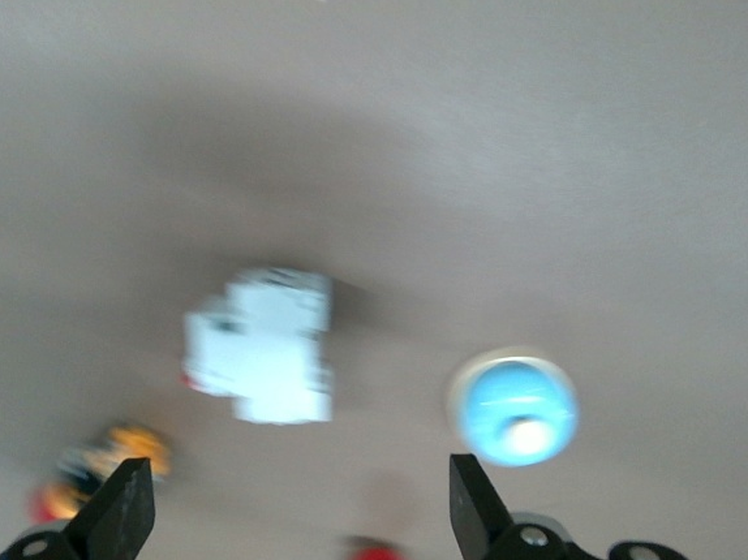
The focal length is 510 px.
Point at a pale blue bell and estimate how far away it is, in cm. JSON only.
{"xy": [514, 409], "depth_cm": 26.3}
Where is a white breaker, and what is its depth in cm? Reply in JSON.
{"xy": [263, 347], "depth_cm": 26.1}
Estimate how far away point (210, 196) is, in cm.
27.7
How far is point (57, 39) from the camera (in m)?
0.260
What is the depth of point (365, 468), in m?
0.317
